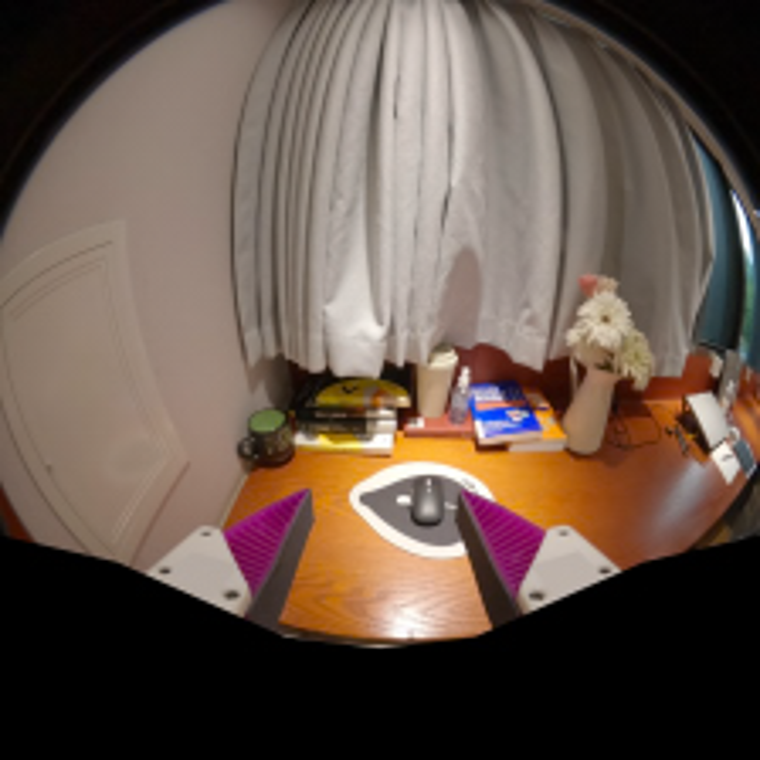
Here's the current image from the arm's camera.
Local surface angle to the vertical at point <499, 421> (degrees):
82 deg
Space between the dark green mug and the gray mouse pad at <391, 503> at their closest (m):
0.165 metres
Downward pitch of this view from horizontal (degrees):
30 deg
